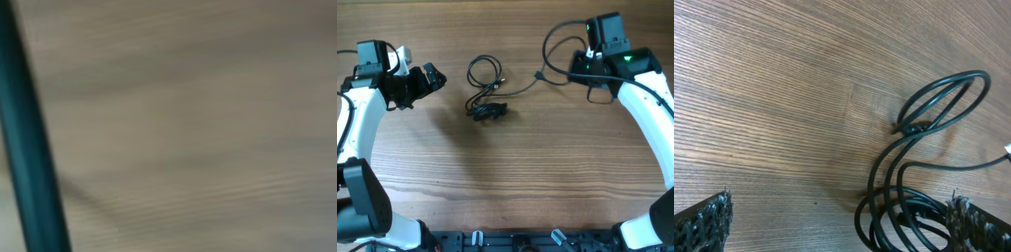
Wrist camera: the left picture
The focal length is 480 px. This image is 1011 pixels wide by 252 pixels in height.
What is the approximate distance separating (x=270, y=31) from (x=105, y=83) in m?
0.09

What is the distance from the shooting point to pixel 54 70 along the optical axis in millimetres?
272

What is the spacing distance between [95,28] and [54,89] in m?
0.04

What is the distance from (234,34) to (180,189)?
9.0 centimetres

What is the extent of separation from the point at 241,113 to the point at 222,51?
35 millimetres

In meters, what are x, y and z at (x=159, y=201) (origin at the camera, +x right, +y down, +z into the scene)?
(-0.006, 0.042, 0.267)

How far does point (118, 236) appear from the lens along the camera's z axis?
0.26m

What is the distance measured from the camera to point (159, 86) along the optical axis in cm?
27.3

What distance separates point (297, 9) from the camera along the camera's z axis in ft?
0.91

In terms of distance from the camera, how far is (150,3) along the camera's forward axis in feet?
0.91

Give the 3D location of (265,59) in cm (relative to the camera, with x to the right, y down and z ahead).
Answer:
(5.0, -3.6, 27.5)

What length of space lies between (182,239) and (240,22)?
12.3 centimetres

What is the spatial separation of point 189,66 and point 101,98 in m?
0.05

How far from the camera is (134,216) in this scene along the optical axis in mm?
266

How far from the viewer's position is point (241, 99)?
10.76 inches

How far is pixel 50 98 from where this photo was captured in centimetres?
27.0

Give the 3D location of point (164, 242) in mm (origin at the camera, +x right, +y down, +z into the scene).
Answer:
(-3, 65, 265)

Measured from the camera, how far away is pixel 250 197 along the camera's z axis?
269 mm
